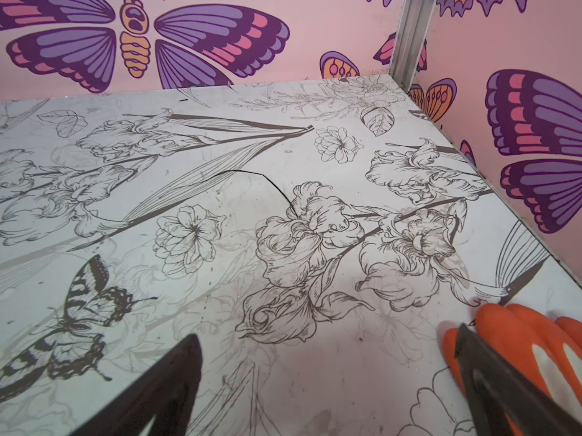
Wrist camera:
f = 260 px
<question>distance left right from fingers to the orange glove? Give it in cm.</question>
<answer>right: 14.3</answer>
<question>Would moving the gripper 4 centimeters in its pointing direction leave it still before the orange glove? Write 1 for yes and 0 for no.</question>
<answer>0</answer>
